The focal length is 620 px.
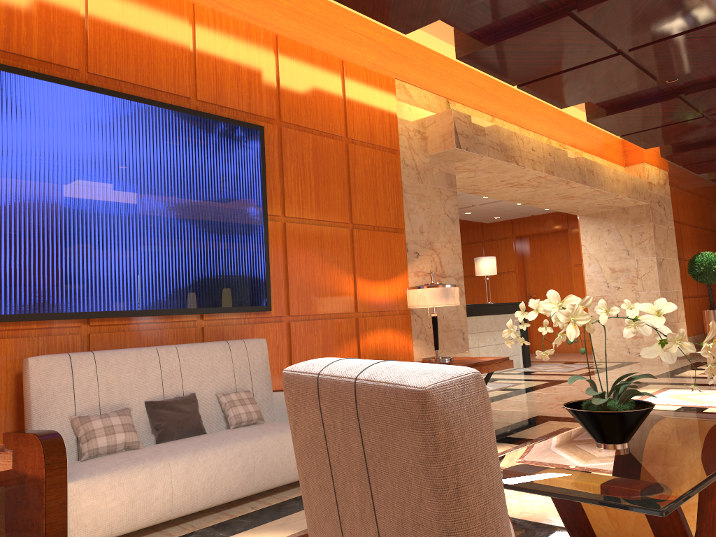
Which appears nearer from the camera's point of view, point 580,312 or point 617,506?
point 617,506

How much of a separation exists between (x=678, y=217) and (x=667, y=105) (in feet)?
23.2

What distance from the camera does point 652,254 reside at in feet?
35.8

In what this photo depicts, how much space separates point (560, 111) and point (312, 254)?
5.86 metres

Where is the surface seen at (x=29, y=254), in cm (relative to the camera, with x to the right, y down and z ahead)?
(-185, 6, 349)

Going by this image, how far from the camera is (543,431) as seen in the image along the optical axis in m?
5.21

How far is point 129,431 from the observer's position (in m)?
3.35

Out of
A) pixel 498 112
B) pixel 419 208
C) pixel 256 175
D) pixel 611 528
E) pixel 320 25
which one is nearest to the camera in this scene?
pixel 611 528

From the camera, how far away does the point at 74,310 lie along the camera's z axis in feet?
11.9

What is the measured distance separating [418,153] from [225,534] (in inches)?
174

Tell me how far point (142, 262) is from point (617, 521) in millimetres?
3047

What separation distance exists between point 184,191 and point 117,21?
1200mm

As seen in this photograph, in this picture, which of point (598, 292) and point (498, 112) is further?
point (598, 292)

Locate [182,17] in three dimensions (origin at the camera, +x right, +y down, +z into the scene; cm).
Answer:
(-128, -165, 451)

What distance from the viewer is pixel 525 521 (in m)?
3.04

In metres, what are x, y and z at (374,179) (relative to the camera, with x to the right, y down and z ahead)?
(0.16, -0.61, 5.91)

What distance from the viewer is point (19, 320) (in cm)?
341

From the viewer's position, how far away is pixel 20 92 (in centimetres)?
357

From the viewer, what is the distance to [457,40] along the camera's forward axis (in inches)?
218

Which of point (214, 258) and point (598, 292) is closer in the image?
point (214, 258)

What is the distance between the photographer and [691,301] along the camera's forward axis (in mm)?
13312

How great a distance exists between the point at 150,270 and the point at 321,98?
232 centimetres

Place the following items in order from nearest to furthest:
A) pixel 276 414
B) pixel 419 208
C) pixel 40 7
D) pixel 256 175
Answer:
pixel 40 7
pixel 276 414
pixel 256 175
pixel 419 208
